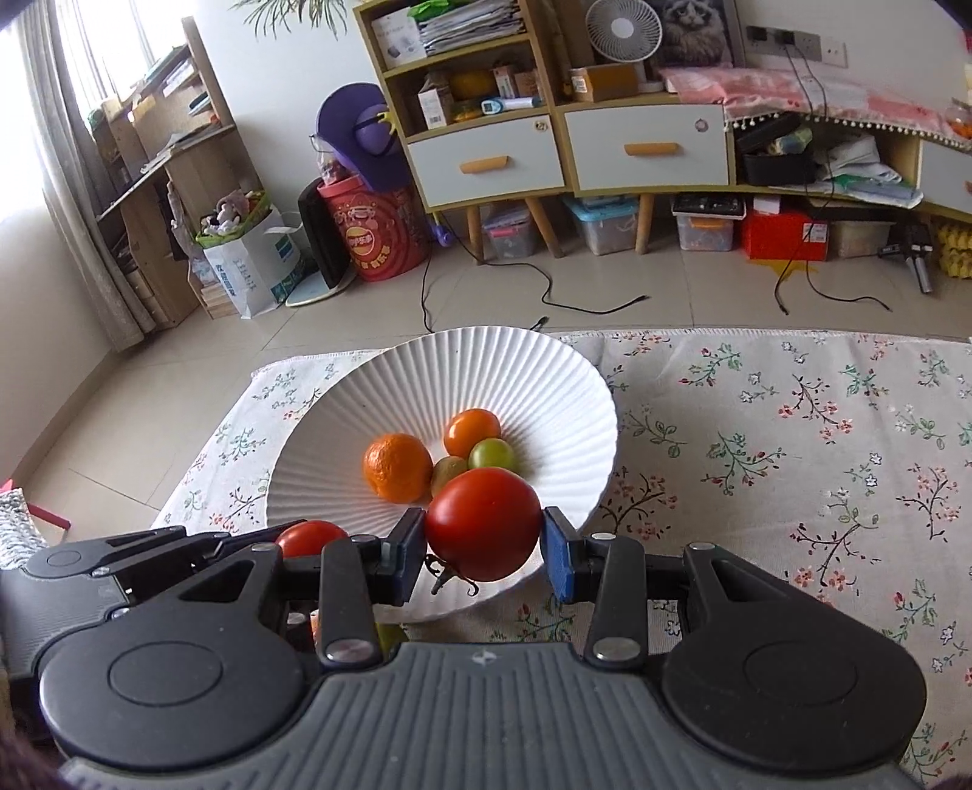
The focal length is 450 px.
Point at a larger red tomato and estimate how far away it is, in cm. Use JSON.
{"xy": [483, 523], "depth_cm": 12.5}
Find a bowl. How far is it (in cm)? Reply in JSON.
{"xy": [486, 365], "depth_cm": 30.0}
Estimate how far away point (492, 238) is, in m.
1.142
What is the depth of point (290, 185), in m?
1.390
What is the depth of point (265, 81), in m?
1.081
